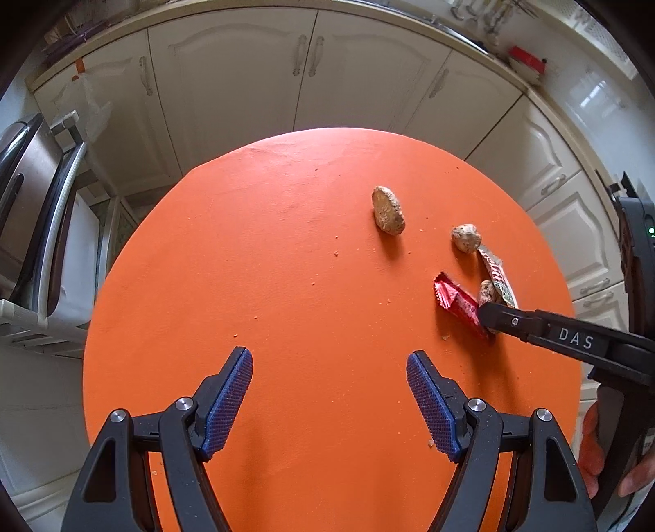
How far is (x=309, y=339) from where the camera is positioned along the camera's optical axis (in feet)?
0.552

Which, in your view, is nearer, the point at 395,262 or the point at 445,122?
the point at 395,262

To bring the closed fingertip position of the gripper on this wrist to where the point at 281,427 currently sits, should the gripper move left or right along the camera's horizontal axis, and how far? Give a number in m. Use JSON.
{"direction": "left", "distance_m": 0.029}

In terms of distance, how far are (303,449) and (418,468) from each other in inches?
3.50

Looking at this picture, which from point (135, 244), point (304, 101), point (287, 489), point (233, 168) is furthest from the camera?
point (304, 101)

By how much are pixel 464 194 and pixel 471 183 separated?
3.0 cm

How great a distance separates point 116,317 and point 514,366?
1.158ft

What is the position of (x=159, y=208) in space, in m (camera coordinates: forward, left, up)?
(0.173, 0.141, 0.066)

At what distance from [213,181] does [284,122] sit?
0.794 metres

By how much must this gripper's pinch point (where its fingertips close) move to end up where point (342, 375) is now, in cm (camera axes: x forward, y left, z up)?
(3.4, -1.0, -2.4)

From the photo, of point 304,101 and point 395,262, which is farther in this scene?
point 304,101

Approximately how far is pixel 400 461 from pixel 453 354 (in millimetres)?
95

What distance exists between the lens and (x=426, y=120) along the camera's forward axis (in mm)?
843

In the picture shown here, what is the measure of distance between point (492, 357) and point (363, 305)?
0.448ft

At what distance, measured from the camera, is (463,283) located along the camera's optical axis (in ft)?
0.689

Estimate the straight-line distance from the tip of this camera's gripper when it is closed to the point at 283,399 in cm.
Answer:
5.0

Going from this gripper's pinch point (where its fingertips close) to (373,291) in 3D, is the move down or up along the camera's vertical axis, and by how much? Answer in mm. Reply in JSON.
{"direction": "up", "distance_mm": 31}

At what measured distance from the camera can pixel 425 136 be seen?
94.0 cm

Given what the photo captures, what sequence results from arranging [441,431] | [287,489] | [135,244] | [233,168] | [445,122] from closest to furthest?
[441,431] < [287,489] < [135,244] < [233,168] < [445,122]

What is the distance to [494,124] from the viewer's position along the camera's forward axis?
823 millimetres

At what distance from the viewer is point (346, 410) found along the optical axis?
0.514ft

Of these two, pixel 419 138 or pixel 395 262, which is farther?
pixel 419 138

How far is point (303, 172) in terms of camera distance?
211mm

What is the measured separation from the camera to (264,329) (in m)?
0.163

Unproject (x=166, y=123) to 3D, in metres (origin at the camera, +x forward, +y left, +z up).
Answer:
(0.634, 0.576, 0.581)

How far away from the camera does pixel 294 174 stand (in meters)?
0.209

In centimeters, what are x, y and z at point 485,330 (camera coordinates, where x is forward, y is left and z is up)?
(18.9, -13.6, -3.8)
